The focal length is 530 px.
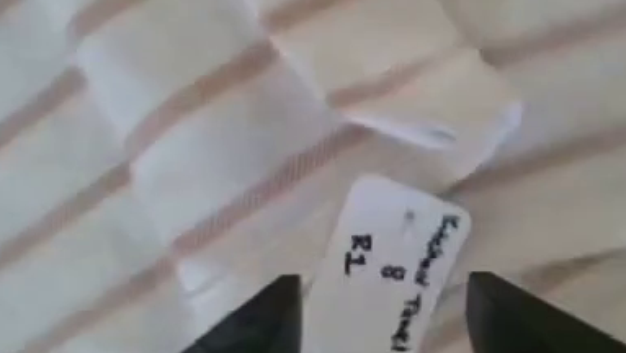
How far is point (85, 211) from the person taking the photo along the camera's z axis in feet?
0.566

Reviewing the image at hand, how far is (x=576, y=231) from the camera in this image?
15.1cm

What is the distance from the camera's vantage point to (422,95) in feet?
0.495

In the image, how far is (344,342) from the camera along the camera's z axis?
6.41 inches

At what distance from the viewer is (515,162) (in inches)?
6.00

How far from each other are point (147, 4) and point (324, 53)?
56 mm

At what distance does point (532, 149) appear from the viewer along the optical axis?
0.151m

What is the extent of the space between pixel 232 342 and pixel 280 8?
0.113m

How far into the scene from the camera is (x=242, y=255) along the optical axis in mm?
166

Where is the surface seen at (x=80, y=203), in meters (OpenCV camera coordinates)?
(-0.074, 0.009, 0.173)

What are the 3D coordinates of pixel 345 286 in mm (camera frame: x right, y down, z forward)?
(10, 34, 161)

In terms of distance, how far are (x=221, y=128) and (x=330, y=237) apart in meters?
0.047

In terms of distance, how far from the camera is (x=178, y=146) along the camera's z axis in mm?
167

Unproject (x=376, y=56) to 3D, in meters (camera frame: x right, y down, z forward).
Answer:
(0.018, -0.034, 0.154)

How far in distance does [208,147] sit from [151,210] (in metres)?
0.027

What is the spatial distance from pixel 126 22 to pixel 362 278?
105mm

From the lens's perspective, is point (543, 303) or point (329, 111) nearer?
point (543, 303)

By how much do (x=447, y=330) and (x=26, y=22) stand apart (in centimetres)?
16.1

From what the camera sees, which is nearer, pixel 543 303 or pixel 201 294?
pixel 543 303

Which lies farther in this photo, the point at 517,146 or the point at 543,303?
the point at 517,146

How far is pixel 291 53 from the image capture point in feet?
0.517
